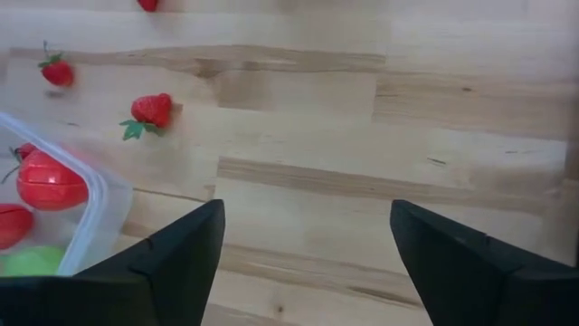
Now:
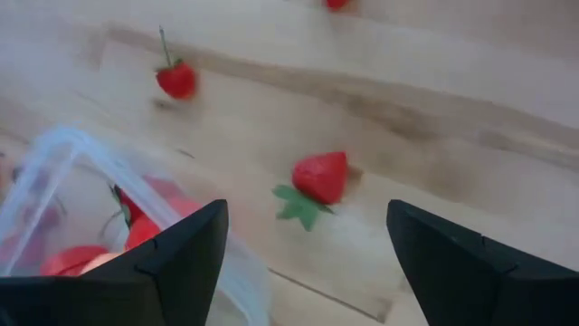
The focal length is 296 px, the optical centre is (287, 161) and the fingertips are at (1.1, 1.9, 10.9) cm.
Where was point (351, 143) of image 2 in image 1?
[173, 89]
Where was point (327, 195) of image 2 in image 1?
[156, 120]
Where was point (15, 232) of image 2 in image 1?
out of view
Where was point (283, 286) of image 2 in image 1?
[144, 199]
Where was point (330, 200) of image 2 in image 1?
[159, 124]
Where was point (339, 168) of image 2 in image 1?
[161, 102]
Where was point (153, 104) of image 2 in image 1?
[47, 95]
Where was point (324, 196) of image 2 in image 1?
[153, 121]
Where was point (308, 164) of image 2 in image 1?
[140, 101]
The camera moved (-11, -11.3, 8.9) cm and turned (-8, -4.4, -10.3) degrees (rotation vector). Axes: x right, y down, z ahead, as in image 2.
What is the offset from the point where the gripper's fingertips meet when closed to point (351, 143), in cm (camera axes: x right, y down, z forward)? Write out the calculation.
In image 1: (173, 89)
Lens distortion: small
With the camera's turn undone = (173, 89) rotated by (8, 4.4, 10.3) degrees = (212, 28)
Shift in x = 212 - 351 = -139 px
Pixels from centre = 212 - 287 = -75 px
Depth = (focal length × move right - pixels from centre × move ahead) / shift = (296 × (-11) - (-75) × 8.9) / (-139) = (-3256 - (-667.5)) / (-139) = -2588.5 / (-139) = 18.6 cm
Right of the camera = (x - centre x) × depth / focal length = (351 - 287) × 18.6 / 296 = 4.0 cm
Down from the camera = (y - centre y) × depth / focal length = (143 - 161) × 18.6 / 296 = -1.1 cm
Offset = (right, down, depth) - fingertips = (4.0, -1.1, 18.6) - (1.1, 1.9, 10.9) = (2.9, -3.0, 7.7) cm
Between the fingers? no
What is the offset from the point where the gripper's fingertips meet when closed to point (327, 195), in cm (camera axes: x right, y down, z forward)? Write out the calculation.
In image 1: (156, 120)
Lens distortion: small
With the camera's turn undone = (156, 120) rotated by (8, 4.4, 10.3) degrees = (191, 58)
Shift in y = 58 - 195 = -137 px
Pixels from centre = 58 - 161 = -103 px
Depth = (focal length × move down - pixels from centre × move ahead) / shift = (296 × (-11.3) - (-103) × 8.9) / (-137) = (-3344.8 - (-916.7)) / (-137) = -2428.1 / (-137) = 17.7 cm
Right of the camera = (x - centre x) × depth / focal length = (327 - 287) × 17.7 / 296 = 2.4 cm
Down from the camera = (y - centre y) × depth / focal length = (195 - 161) × 17.7 / 296 = 2.0 cm
Offset = (right, down, depth) - fingertips = (2.4, 2.0, 17.7) - (1.1, 1.9, 10.9) = (1.3, 0.1, 6.8) cm
Between the fingers? no
